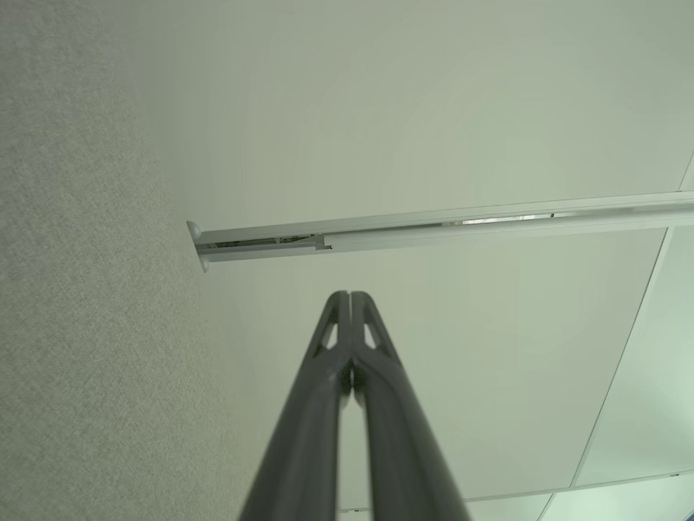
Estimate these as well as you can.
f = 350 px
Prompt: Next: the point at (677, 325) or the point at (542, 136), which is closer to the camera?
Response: the point at (542, 136)

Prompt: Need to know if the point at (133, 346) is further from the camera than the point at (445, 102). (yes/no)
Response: no

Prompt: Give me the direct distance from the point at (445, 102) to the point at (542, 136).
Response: roughly 0.200 m

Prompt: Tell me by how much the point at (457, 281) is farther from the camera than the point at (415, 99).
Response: roughly 0.173 m

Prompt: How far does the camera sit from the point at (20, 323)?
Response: roughly 0.166 m

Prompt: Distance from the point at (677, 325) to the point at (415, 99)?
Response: roughly 0.909 m

